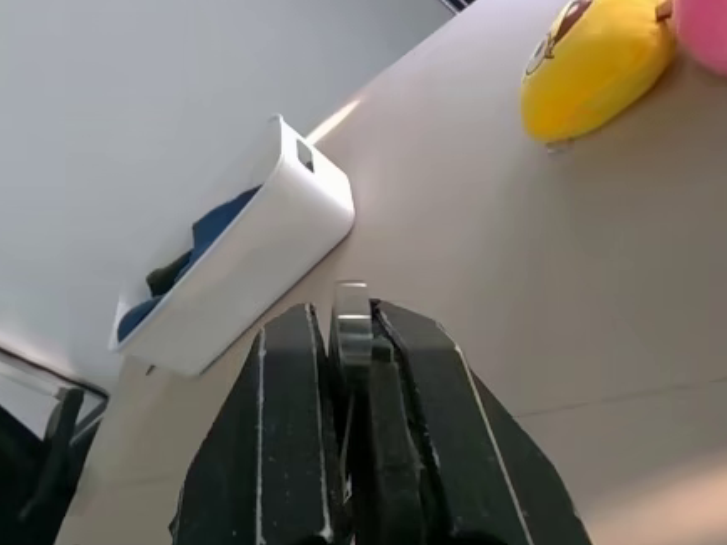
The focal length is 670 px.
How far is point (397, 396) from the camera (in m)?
0.072
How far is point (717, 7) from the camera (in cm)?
27.7
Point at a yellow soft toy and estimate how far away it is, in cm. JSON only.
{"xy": [605, 52], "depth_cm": 32.7}
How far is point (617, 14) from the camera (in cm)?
32.5
